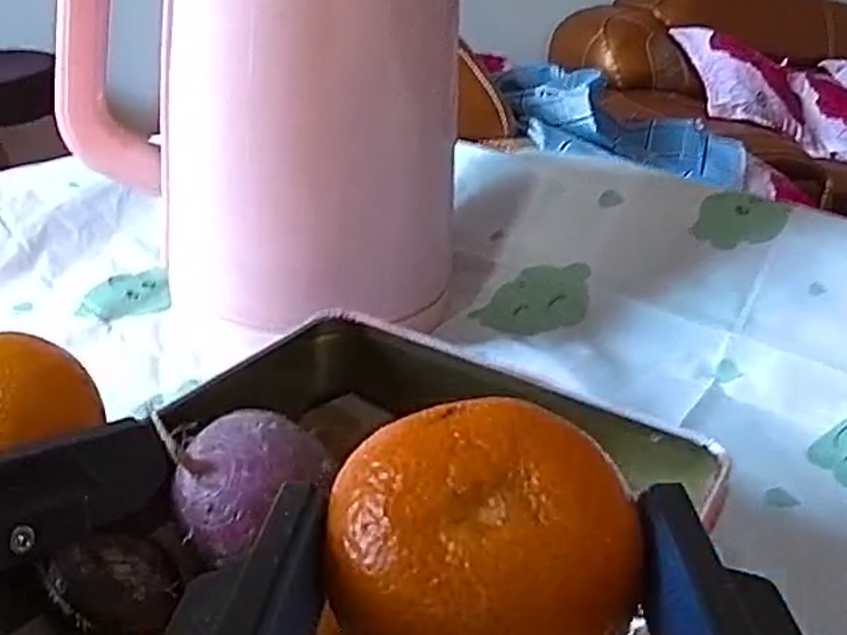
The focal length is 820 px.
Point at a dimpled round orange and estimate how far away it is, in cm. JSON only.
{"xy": [485, 550], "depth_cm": 9.8}
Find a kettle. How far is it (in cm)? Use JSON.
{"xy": [308, 99], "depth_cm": 31.0}
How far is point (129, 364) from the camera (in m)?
0.33
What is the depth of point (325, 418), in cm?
29.3
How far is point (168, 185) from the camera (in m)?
0.35
